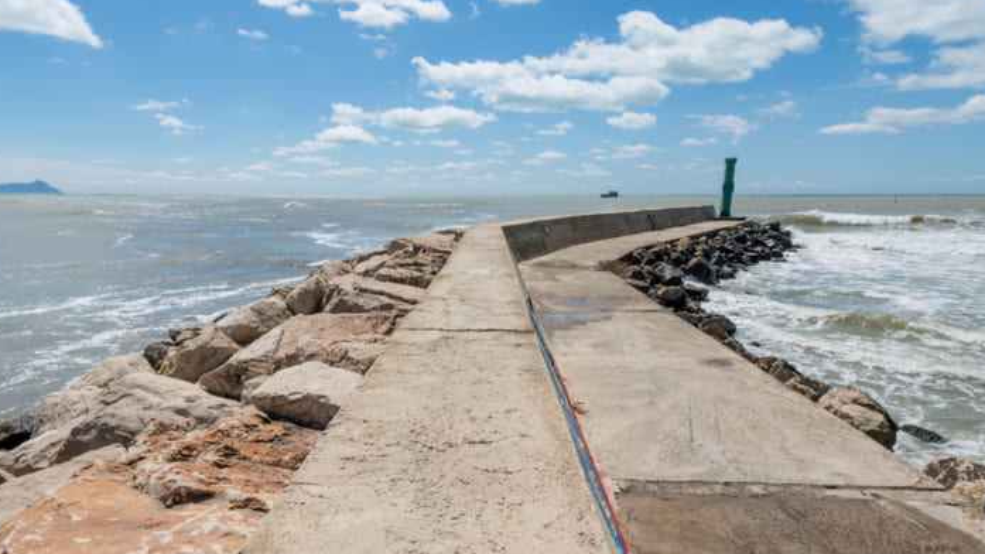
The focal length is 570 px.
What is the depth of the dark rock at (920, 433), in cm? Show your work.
Edges: (899, 425), (945, 443)
Physical span ≈ 35.6 cm
Apparent span = √((945 − 899)² + (443 − 425)²) = 49 px
Depth = focal length × physical span ÷ apparent span = 570 × 35.6 ÷ 49 = 414.1 cm
